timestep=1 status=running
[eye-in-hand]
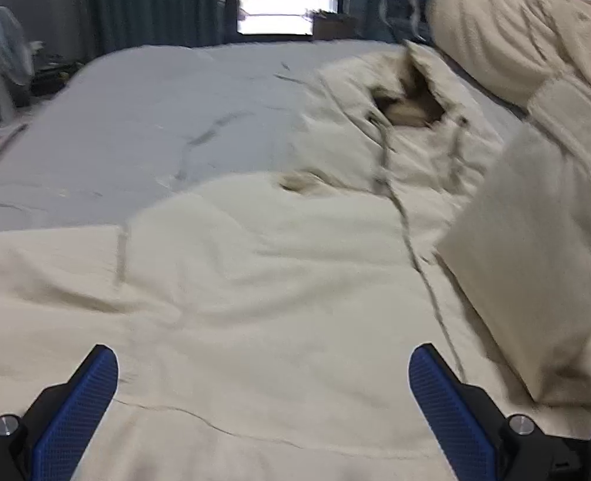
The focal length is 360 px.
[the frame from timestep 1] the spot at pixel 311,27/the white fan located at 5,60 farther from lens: The spot at pixel 311,27
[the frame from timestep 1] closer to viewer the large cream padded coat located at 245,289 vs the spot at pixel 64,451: The spot at pixel 64,451
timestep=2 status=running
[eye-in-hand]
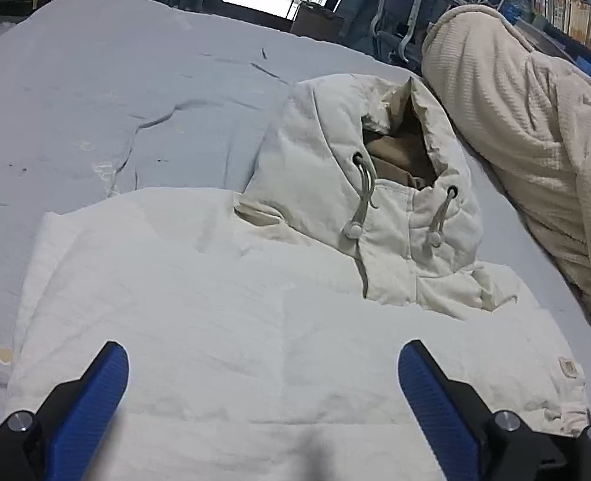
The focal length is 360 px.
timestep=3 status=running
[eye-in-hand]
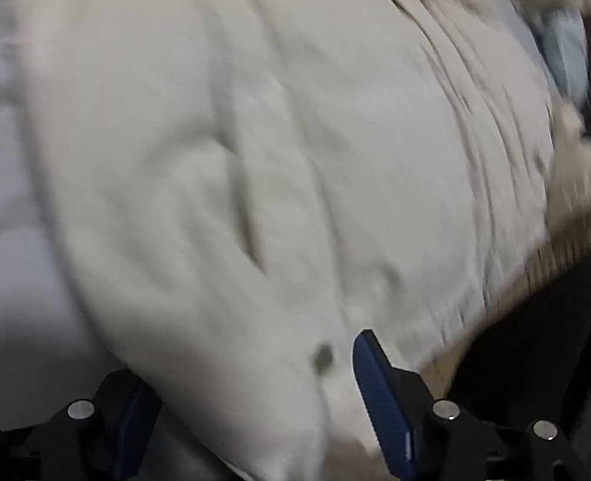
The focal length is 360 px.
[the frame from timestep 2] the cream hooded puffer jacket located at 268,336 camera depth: 19.6 cm
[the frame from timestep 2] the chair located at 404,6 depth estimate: 123.3 cm
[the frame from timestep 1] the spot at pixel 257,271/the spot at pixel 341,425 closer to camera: The spot at pixel 341,425
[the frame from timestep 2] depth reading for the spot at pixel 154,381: 14.8 cm
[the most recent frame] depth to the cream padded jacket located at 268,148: 13.1 cm
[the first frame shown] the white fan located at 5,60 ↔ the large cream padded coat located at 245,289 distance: 165.5 cm
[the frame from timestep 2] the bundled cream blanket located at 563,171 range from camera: 60.6 cm
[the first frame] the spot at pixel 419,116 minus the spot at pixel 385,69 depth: -6.7 cm
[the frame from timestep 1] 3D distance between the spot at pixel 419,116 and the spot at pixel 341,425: 39.5 cm
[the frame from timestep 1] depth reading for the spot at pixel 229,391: 19.9 cm
